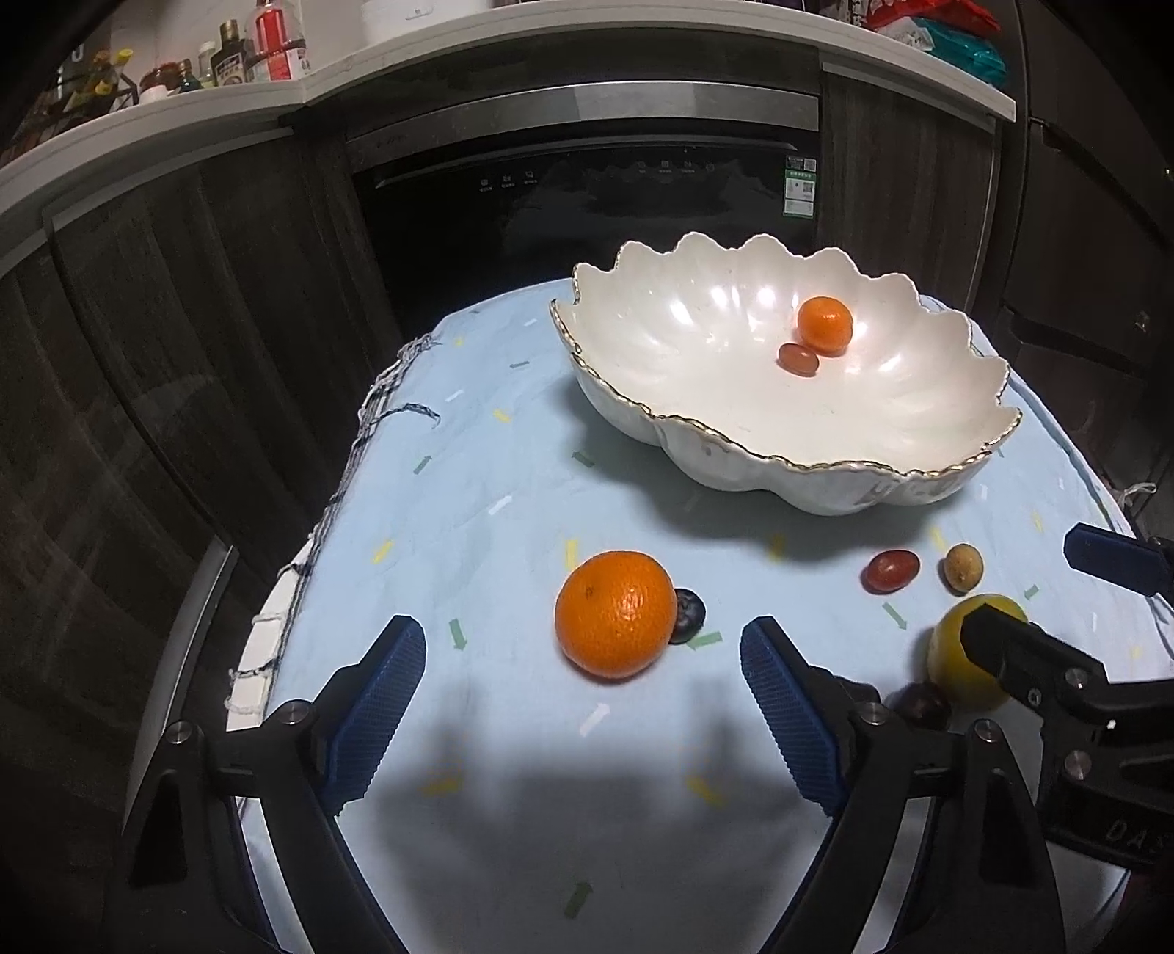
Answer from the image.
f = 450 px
The large orange at x=617, y=604 measures 4.3 centimeters across.
Straight-line distance, the large orange at x=617, y=604 to the dark wrinkled fruit at x=690, y=610: 3.8 centimeters.
